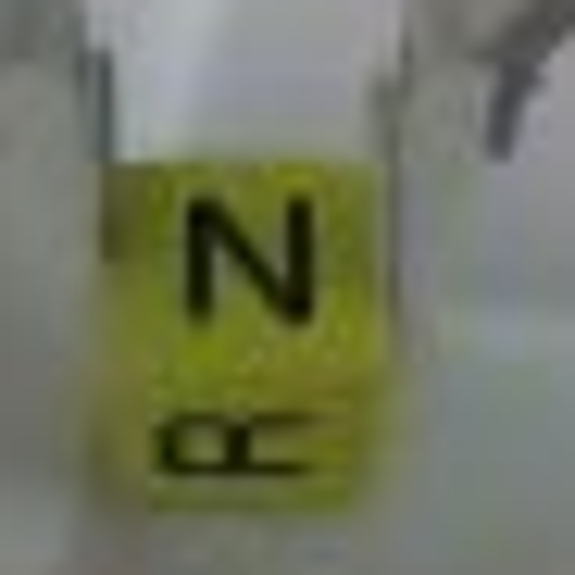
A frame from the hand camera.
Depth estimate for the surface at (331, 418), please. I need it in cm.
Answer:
17 cm
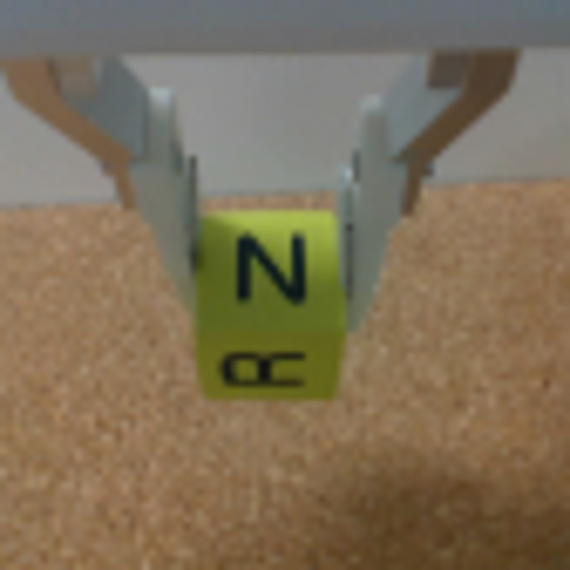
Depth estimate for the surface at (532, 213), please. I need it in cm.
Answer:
35 cm
